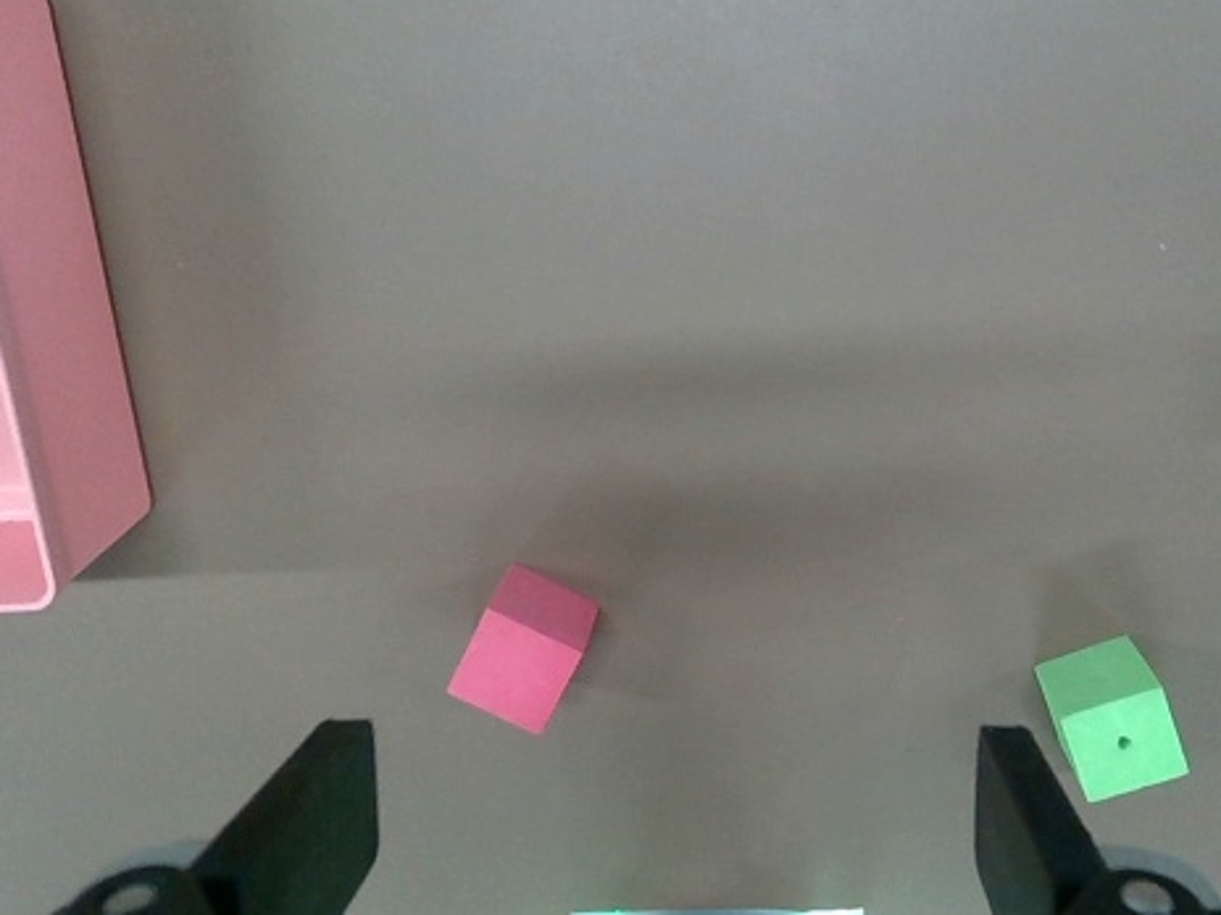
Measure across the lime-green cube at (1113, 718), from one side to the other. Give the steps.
True span: about 6.3 cm
Edges: (1060, 737), (1167, 701)
Span in the image = sqrt((1167 - 1060)^2 + (737 - 701)^2) = 113 px
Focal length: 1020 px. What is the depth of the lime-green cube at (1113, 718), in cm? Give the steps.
Depth = focal length * true span / span in the image = 1020 * 6.3 / 113 = 56.9 cm
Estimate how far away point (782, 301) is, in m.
0.573
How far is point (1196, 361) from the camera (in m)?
0.578
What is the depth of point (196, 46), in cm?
54.4
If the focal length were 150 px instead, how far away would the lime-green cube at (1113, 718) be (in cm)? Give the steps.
Depth = focal length * true span / span in the image = 150 * 6.3 / 113 = 8.4 cm
